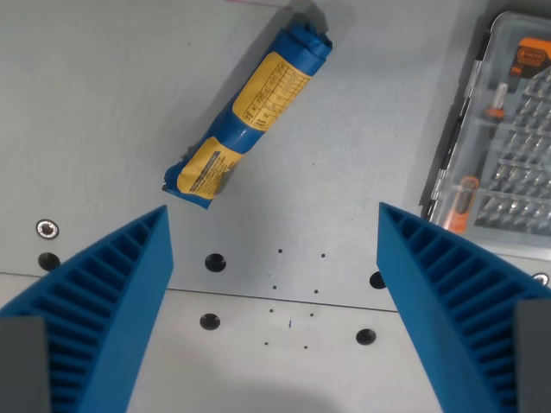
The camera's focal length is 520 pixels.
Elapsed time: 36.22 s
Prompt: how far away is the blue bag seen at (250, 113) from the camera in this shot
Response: Approximately 350 mm.

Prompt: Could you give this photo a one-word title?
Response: Workbench

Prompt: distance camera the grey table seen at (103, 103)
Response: Approximately 380 mm.

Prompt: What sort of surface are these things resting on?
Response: A pale grey tabletop with holes

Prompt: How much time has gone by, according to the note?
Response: 36.22 seconds

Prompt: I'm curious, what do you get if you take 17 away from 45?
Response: 28

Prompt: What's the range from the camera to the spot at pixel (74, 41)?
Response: Approximately 362 mm.

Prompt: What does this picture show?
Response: A gripper with two blue ribbed fingers hovers over a pale grey surface that holds a rolled blue packet with yellow labels and a clear case of small metal bits.

